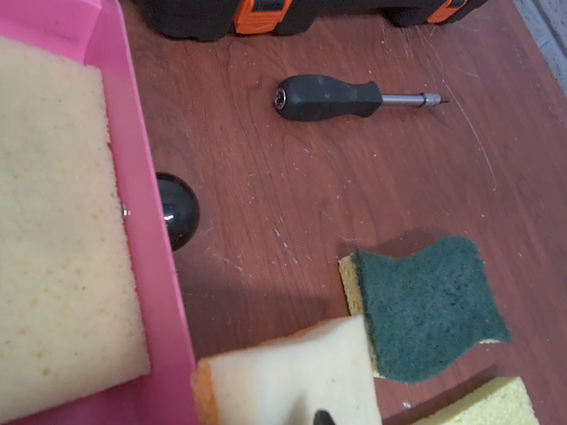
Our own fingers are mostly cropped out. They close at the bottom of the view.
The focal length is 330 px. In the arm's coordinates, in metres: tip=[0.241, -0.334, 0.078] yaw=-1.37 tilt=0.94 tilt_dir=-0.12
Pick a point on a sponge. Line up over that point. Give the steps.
Sponge: at (422, 297)
Going straight down, the gripper lands at: (271, 422)
Gap right in the picture ≈ 0.118 m
Gap up in the picture ≈ 0.055 m
Picture right, in the arm's axes = (cos(yaw), sin(yaw)) = (cos(-1.37), sin(-1.37)) = (0.199, -0.980)
Picture up, in the arm's axes = (-sin(yaw), cos(yaw)) = (0.980, 0.199)
Move = gap right × picture right + gap up × picture up = 0.118 × (0.199, -0.980) + 0.055 × (0.980, 0.199) = (0.077, -0.105) m
Goal = tip + move = (0.241, -0.334) + (0.077, -0.105) = (0.318, -0.439) m
Distance to move = √(0.077² + (-0.105)²) = 0.130 m
Lined up before the move (within 0.02 m)? 0.130 ≥ 0.02, so no
